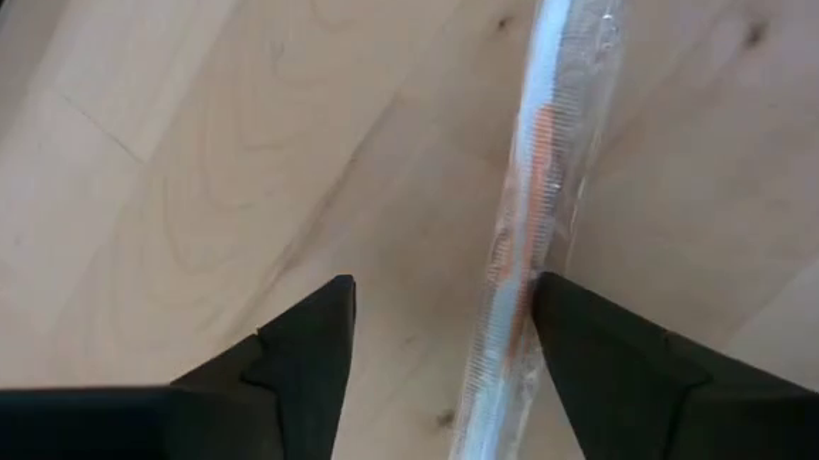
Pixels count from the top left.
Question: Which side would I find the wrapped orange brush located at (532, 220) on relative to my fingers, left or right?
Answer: right

